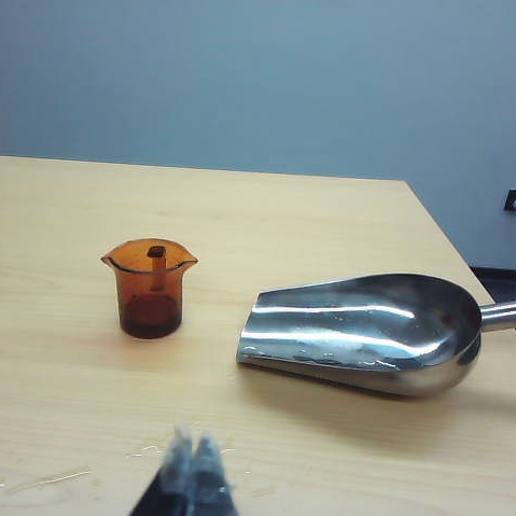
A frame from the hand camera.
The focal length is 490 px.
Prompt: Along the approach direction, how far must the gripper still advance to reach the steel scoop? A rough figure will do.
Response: 9 inches

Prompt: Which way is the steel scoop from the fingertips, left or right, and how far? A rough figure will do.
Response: right by 5 inches

